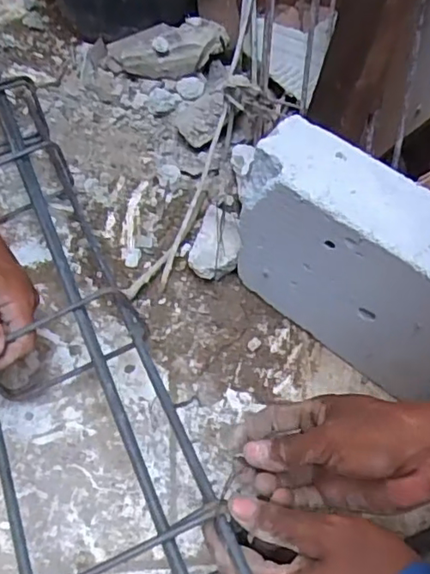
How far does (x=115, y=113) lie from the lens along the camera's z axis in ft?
2.644

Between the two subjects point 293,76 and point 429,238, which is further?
point 293,76

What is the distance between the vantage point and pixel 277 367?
24.00 inches

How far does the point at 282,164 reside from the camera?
1.618 ft

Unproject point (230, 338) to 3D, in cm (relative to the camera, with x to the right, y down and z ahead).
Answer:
(1.7, 5.4, 62.4)

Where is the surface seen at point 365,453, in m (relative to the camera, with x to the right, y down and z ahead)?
(0.095, 0.105, 0.366)

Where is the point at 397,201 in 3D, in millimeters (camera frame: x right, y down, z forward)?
(149, -70, 472)

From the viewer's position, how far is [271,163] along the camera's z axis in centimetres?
50.4

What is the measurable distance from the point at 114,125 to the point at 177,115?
0.087 m

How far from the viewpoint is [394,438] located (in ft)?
1.197

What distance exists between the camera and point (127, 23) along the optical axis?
87.9 centimetres

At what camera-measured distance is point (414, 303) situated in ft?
1.535

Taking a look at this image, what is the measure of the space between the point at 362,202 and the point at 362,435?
0.192 meters

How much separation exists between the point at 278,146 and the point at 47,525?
38.7cm

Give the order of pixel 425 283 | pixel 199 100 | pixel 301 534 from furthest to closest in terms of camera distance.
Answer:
pixel 199 100 > pixel 425 283 > pixel 301 534

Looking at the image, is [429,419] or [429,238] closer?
[429,419]

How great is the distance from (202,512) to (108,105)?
0.602 m

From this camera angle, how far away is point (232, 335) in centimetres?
62.5

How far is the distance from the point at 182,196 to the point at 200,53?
23.1cm

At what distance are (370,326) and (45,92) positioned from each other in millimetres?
588

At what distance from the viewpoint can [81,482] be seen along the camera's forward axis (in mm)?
542

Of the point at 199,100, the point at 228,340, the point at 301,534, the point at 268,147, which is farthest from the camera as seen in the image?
the point at 199,100

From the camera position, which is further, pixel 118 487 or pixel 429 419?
pixel 118 487
